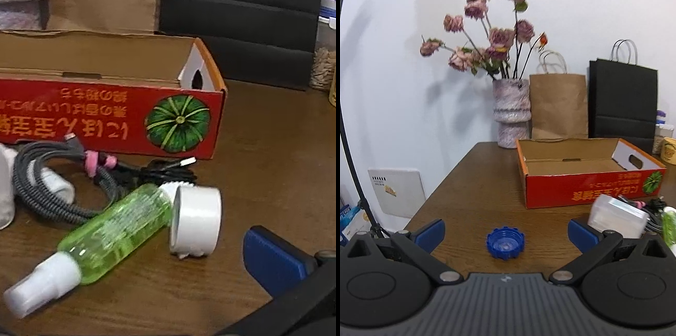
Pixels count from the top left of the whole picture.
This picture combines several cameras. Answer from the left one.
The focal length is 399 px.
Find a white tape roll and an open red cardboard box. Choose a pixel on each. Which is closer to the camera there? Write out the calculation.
White tape roll: at (195, 219), depth ≈ 24.0 cm
Open red cardboard box: at (61, 118), depth ≈ 37.4 cm
Depths: 24.0 < 37.4
Closer to the camera: white tape roll
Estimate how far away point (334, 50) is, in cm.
57.6
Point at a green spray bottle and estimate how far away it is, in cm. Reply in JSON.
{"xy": [112, 238], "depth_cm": 23.8}
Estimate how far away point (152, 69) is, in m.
0.582
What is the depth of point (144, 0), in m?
0.666
